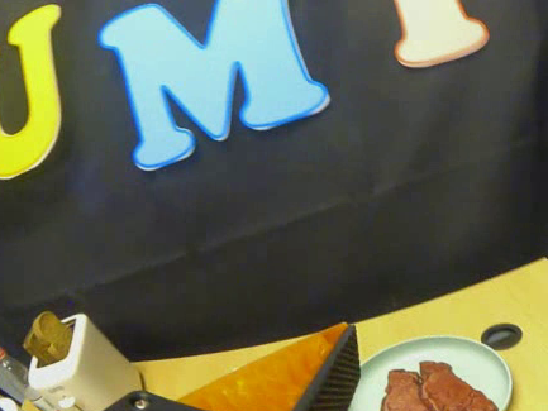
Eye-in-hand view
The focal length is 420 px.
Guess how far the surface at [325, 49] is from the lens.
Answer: approximately 24.1 in
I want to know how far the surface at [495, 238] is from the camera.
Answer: approximately 24.9 in
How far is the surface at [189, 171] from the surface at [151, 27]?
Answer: approximately 11.1 in
